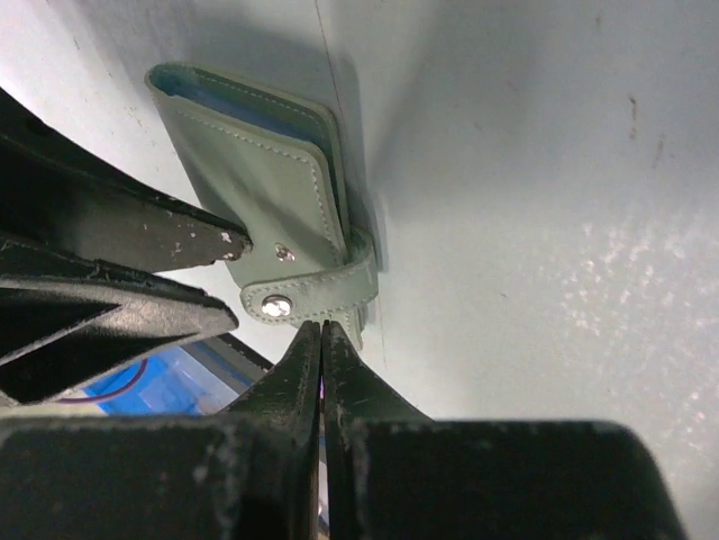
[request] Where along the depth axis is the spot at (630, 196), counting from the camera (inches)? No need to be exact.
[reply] 4 in.
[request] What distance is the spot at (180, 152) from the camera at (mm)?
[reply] 163 mm.
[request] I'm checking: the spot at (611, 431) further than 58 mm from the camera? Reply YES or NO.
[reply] NO.
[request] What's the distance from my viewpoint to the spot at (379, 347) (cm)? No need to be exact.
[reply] 21 cm.
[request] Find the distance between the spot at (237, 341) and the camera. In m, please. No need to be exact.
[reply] 0.36 m.
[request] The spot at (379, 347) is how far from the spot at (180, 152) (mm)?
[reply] 110 mm.
